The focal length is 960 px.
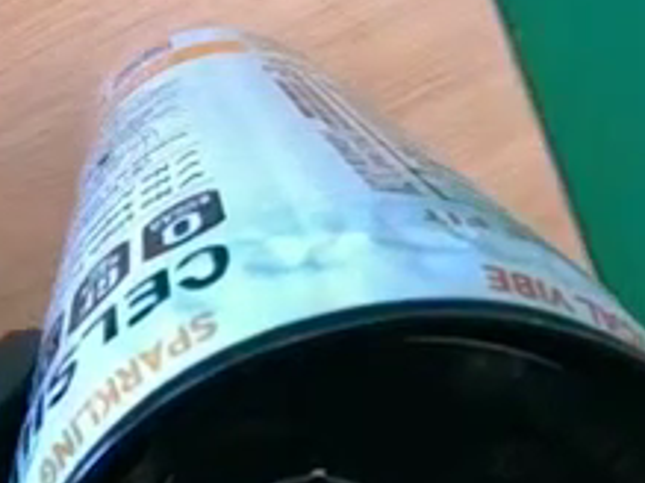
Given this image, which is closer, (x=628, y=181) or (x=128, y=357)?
(x=128, y=357)

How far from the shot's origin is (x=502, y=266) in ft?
0.233

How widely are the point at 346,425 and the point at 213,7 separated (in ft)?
0.511

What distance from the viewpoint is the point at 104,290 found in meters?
0.079

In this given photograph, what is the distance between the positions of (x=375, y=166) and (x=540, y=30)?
204mm

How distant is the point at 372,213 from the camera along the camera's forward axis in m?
0.077

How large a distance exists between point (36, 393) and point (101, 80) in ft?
0.441

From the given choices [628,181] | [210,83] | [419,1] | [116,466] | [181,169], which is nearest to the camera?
[116,466]

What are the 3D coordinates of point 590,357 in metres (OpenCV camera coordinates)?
(0.018, 0.008, 0.067)

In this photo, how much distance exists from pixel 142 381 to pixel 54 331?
0.027 metres

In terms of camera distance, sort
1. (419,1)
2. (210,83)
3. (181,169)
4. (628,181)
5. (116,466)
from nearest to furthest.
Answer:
(116,466), (181,169), (210,83), (419,1), (628,181)

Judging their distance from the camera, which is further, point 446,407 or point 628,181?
point 628,181

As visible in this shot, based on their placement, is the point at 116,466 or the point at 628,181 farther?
the point at 628,181

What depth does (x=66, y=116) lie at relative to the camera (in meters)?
0.205

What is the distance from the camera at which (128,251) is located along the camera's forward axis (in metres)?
0.082

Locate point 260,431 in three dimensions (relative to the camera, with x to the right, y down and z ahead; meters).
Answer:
(-0.004, 0.013, 0.066)

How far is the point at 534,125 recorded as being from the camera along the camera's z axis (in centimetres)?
23.6

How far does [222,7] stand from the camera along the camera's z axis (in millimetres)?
207

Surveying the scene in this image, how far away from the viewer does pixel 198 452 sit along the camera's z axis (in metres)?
0.065

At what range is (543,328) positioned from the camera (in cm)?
6.5

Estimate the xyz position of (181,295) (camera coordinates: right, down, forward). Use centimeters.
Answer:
(-1.1, 0.4, 7.0)

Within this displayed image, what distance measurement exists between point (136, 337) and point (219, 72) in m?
0.082
